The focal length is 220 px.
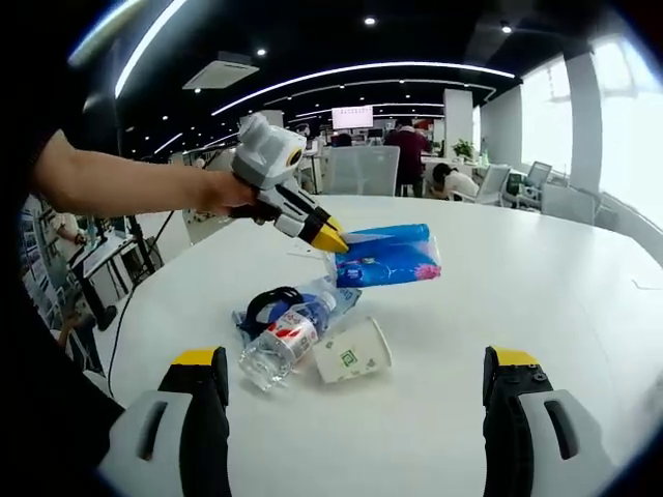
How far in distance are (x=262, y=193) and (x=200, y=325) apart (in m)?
0.329

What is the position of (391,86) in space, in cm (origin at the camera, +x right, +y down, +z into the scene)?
(109.4, -438.7, 445.9)

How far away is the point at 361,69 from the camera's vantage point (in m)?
3.541

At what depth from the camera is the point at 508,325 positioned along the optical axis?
309mm

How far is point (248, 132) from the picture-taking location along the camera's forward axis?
190mm

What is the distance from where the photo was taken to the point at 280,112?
5247 millimetres

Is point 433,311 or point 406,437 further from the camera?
point 433,311

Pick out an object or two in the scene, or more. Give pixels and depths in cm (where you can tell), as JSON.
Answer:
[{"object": "clear water bottle", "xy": [287, 342]}, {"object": "paper cup", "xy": [353, 352], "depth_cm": 23.7}, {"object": "blue tissue pack", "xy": [385, 260], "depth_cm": 27.8}, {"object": "table", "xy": [539, 311]}]

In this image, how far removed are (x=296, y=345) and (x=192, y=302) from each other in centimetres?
33.7

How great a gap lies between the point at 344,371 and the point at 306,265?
343 mm

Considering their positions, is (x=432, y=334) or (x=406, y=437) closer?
(x=406, y=437)

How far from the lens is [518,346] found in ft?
0.869

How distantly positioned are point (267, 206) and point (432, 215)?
0.732 metres

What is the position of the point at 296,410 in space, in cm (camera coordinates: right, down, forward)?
(-6.8, 20.5, 22.6)

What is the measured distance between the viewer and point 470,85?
3.437 m

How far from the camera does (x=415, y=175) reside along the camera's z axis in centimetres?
274.5

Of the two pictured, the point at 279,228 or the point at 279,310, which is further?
the point at 279,310

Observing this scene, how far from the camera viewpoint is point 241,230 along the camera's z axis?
81.5 centimetres
